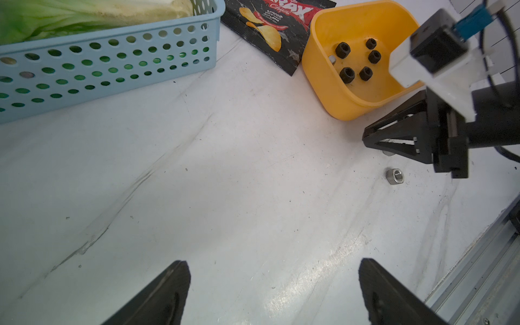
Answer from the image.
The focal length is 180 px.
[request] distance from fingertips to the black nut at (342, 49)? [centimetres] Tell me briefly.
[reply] 36.5 cm away.
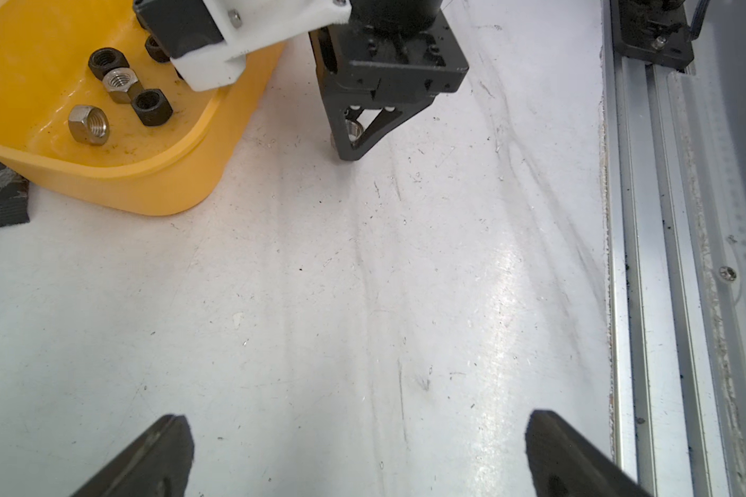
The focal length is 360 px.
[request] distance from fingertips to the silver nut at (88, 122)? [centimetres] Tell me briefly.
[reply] 25.1 cm away.
